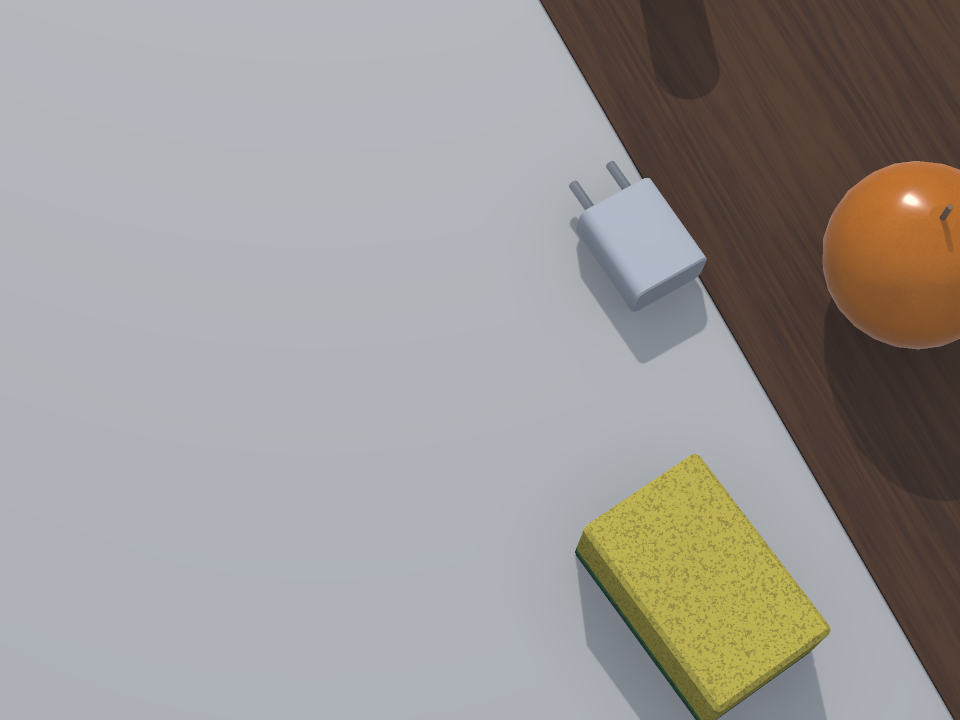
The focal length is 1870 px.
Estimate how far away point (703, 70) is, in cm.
83.9
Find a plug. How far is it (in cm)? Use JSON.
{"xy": [638, 241], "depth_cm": 78.3}
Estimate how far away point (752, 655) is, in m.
0.710
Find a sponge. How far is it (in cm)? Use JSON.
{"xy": [700, 589], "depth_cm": 71.8}
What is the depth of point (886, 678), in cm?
74.5
